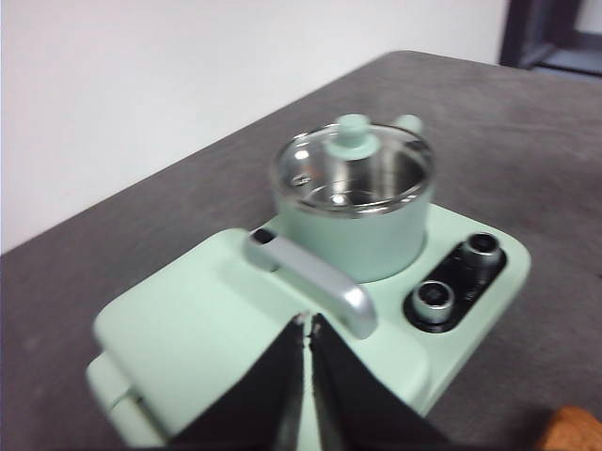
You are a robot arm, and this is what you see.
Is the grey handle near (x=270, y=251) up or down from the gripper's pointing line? down
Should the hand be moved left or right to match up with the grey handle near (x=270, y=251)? left
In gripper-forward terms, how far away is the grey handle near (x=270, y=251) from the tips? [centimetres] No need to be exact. 23 cm
